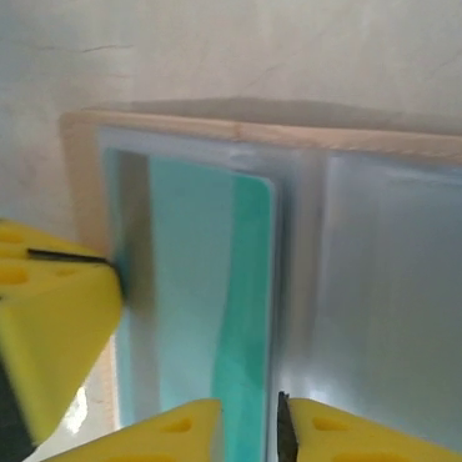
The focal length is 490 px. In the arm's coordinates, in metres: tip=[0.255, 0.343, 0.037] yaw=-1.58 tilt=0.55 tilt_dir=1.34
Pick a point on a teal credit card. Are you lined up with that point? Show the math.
Teal credit card: at (195, 225)
Spot straight below the gripper: (296, 371)
Offset right in the picture ≈ -0.026 m
Offset up in the picture ≈ 0.030 m
Picture right, in the arm's axes = (cos(yaw), sin(yaw)) = (cos(-1.58), sin(-1.58)) = (-0.009, -1.000)
Picture up, in the arm's axes = (-sin(yaw), cos(yaw)) = (1.000, -0.009)
Move = offset right × picture right + offset up × picture up = -0.026 × (-0.009, -1.000) + 0.030 × (1.000, -0.009) = (0.030, 0.026) m
Goal = tip + move = (0.255, 0.343) + (0.030, 0.026) = (0.285, 0.369) m
Distance to move = √(0.030² + 0.026²) = 0.040 m
Lined up (within 0.02 m)? 0.040 ≥ 0.02, so no
